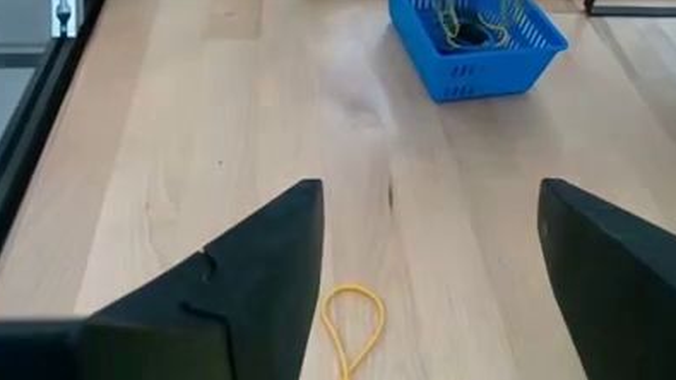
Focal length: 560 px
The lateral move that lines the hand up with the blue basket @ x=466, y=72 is 5.0 centimetres to the right.
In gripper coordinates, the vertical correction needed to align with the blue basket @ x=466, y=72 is 6.9 centimetres down.
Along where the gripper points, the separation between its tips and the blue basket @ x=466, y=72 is 31.5 centimetres.
